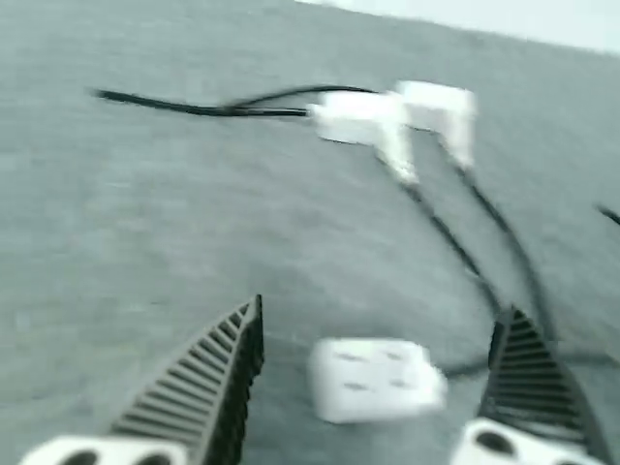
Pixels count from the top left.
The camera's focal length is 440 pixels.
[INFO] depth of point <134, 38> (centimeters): 21.5
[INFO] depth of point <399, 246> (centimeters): 19.9
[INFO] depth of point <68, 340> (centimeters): 14.5
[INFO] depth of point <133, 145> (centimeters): 18.3
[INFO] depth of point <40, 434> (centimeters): 13.2
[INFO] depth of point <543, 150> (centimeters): 25.1
